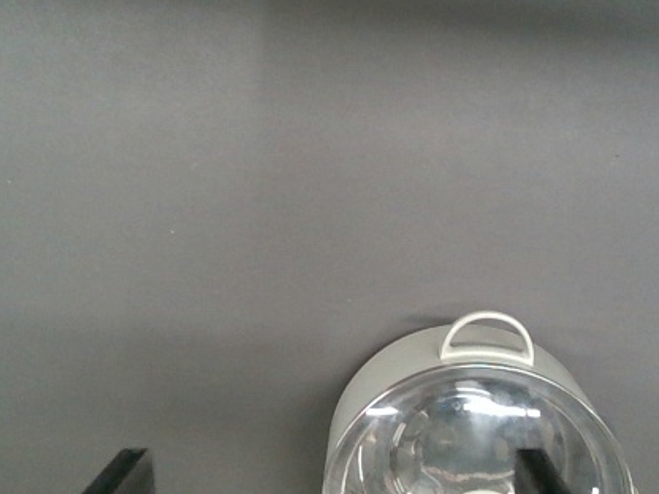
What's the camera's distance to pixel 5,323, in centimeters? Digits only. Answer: 61.9
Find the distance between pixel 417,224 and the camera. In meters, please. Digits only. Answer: 0.575
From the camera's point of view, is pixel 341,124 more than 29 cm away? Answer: Yes.
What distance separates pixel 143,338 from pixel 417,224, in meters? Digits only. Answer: 0.289
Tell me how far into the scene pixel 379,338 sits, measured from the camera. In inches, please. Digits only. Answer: 23.2
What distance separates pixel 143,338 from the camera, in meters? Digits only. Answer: 0.609
